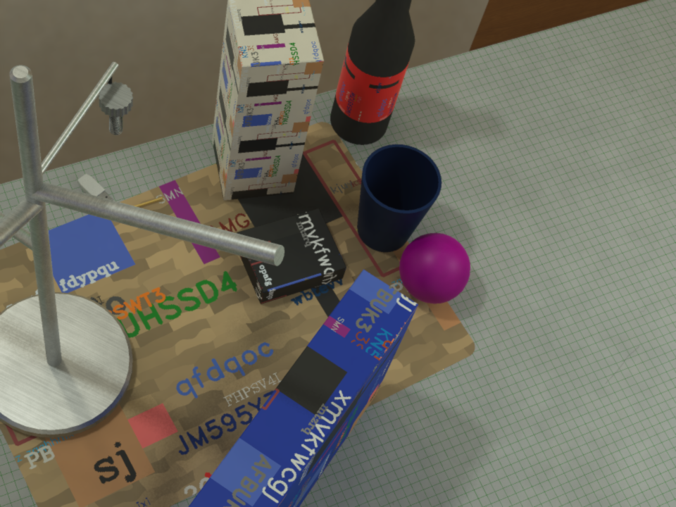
Range to the ball at (434, 268)? Reply in plain English.
Close to 1141 millimeters.

Can you tell me whether point (402, 232) or the bolt at (115, 104) is closer to the camera? Reply in plain English.
Looks like the bolt at (115, 104).

How far does the camera sit from the box at (265, 96)? Reply in plain English.
The depth is 1070 millimeters.

Can you tell how far the plug at (92, 186) is from the camera? Reply in plain English.
Maybe 1190 millimeters.

